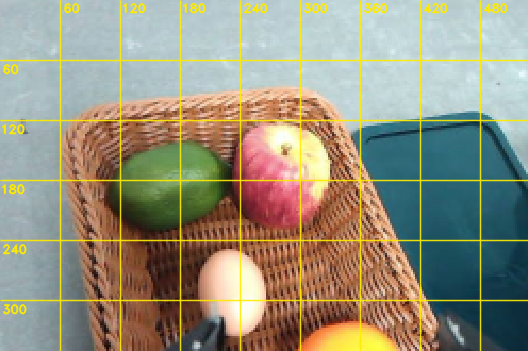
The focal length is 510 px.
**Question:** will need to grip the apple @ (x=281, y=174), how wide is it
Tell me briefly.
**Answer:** The real-world width of the apple @ (x=281, y=174) is close to 2.7 inches.

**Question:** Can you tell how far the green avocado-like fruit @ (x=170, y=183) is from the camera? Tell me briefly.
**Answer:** Relative to the camera, the green avocado-like fruit @ (x=170, y=183) sits at a depth of 13.5 inches.

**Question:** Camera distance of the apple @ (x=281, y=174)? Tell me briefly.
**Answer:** In this image, the depth of the apple @ (x=281, y=174) is roughly 13.6 inches.

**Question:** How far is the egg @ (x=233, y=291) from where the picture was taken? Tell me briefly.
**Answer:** The egg @ (x=233, y=291) is at a depth of 12.9 inches.

